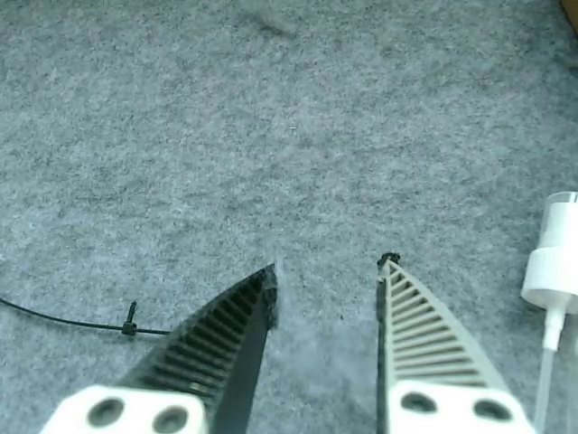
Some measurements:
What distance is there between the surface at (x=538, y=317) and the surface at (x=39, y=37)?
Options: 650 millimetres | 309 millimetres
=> 309 millimetres
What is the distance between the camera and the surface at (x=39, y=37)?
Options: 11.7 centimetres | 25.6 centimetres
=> 25.6 centimetres
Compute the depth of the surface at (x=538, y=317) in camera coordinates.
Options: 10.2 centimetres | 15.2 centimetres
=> 15.2 centimetres
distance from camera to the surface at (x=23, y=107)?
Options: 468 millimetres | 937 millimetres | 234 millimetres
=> 234 millimetres
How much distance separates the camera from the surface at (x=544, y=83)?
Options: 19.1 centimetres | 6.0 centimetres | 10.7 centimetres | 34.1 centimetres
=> 19.1 centimetres
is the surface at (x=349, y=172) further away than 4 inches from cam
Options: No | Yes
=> Yes
